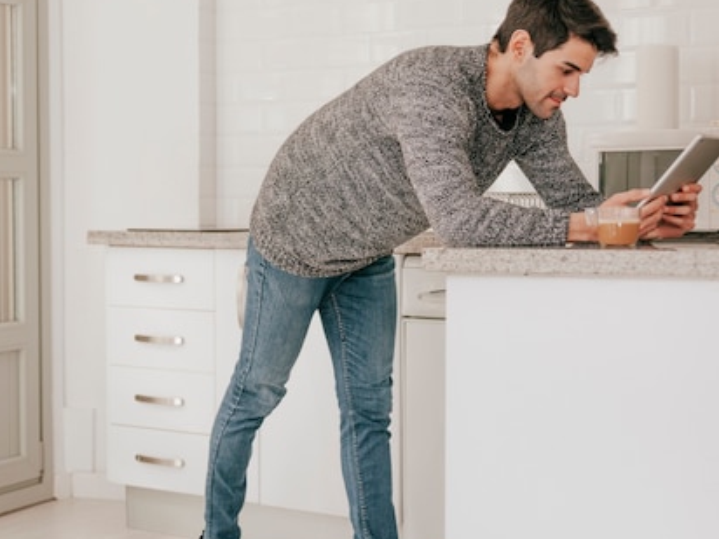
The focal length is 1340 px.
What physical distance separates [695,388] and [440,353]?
1.42 metres

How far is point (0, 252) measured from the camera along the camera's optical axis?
4391 millimetres

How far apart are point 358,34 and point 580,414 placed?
2.31 meters

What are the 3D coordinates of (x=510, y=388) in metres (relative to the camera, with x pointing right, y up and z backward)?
(0.25, -0.19, -2.19)

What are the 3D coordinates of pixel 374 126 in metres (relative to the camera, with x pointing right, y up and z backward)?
(0.03, 0.29, -2.71)

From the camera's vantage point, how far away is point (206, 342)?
386 cm

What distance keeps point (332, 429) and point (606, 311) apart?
164 centimetres

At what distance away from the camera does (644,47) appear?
3583 millimetres

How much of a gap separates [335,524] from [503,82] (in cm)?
163

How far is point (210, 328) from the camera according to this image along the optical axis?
385 centimetres

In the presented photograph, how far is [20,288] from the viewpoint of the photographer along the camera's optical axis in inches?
175

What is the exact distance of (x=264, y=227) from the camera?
9.87 ft

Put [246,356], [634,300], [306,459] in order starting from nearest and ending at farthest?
1. [634,300]
2. [246,356]
3. [306,459]

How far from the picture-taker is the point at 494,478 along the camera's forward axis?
7.24 ft

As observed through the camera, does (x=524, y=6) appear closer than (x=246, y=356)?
Yes

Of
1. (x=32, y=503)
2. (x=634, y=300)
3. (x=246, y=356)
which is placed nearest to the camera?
(x=634, y=300)

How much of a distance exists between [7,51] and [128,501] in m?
1.53

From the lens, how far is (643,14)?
3.75m

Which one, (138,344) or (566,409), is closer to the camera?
(566,409)

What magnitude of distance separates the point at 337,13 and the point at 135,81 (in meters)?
0.74

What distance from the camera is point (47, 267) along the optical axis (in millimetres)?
4541

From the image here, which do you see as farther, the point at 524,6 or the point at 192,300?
the point at 192,300

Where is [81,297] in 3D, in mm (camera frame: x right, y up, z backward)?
(-955, -96, -4556)
